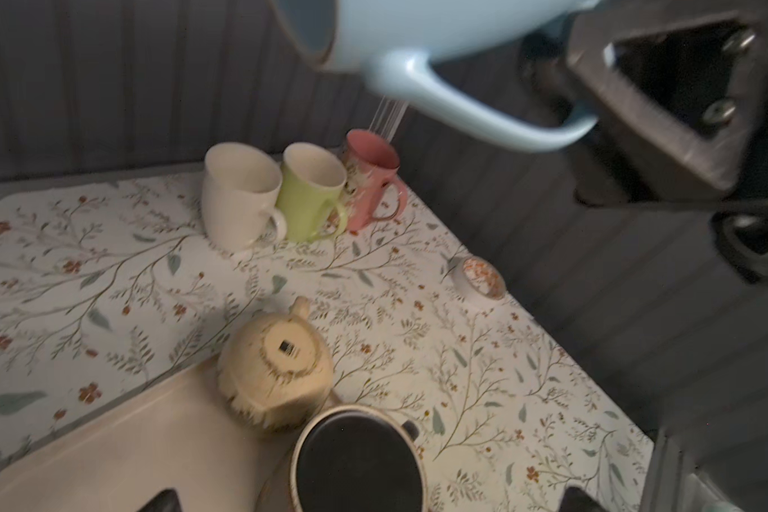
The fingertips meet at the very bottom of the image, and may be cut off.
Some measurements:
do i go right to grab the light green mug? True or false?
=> False.
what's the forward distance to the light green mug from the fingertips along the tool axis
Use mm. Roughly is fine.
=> About 399 mm, forward only.
